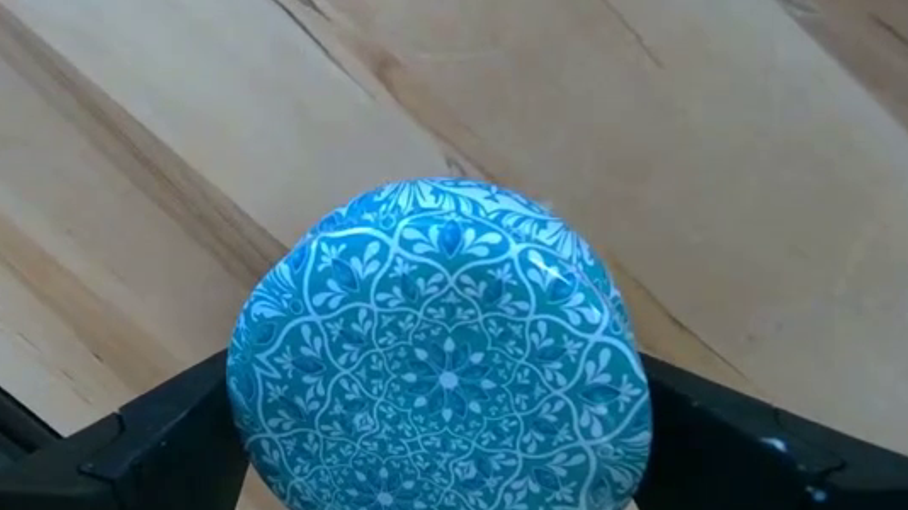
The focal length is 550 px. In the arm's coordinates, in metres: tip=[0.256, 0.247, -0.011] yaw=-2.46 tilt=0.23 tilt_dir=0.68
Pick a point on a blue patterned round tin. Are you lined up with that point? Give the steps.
Blue patterned round tin: at (437, 383)
Spot straight below the gripper: (439, 357)
Gap right in the image: about 0.003 m
Gap up in the image: about 0.015 m, ignoring height (the point only appears below the landing spot because of the viewpoint)
Image right, in the arm's axes = (cos(yaw), sin(yaw)) = (cos(-2.46), sin(-2.46)) = (-0.777, -0.630)
Image up, in the arm's axes = (-sin(yaw), cos(yaw)) = (0.630, -0.777)
Move = gap right * image right + gap up * image up = 0.003 * (-0.777, -0.630) + 0.015 * (0.630, -0.777) = (0.007, -0.014) m
New position = tip + move = (0.256, 0.247) + (0.007, -0.014) = (0.263, 0.233) m
Length of the move = sqrt(0.007^2 + (-0.014)^2) = 0.016 m
Lined up (within 0.02 m)? 0.016 < 0.02, so yes
